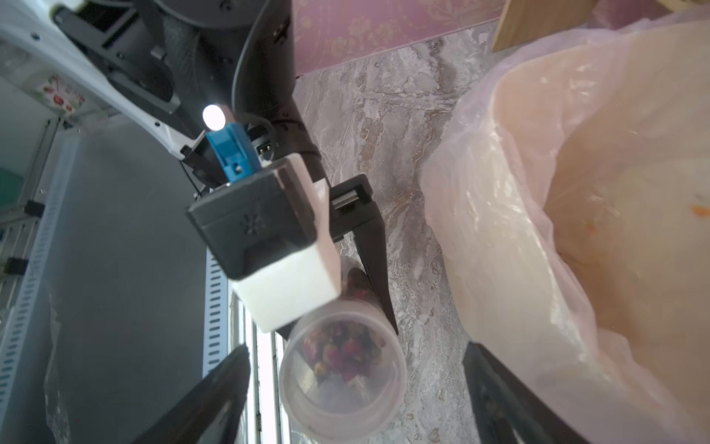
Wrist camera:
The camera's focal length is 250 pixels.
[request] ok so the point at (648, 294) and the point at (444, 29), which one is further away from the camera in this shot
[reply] I think the point at (444, 29).
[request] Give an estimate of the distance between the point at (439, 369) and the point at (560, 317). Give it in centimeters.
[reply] roughly 27.1 centimetres
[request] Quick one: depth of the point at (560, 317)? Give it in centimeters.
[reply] I'd say 11.5 centimetres.
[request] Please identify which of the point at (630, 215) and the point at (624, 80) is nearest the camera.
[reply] The point at (624, 80) is in front.
